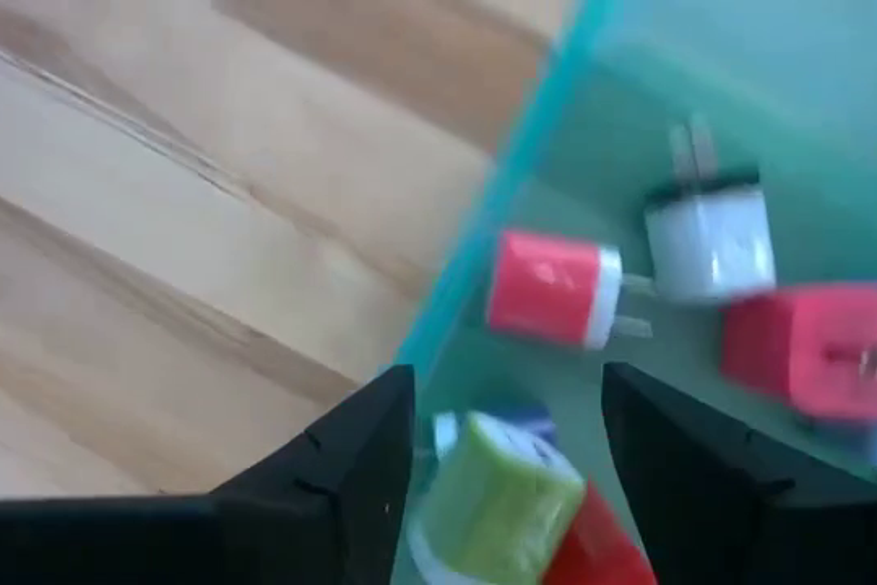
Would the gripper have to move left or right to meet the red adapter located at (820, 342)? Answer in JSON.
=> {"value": "right"}
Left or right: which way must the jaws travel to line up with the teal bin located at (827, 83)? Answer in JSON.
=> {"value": "right"}
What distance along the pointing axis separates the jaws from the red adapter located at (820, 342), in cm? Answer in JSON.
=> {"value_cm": 2.8}
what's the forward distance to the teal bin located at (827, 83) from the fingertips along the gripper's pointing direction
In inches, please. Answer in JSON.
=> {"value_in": 3.7}
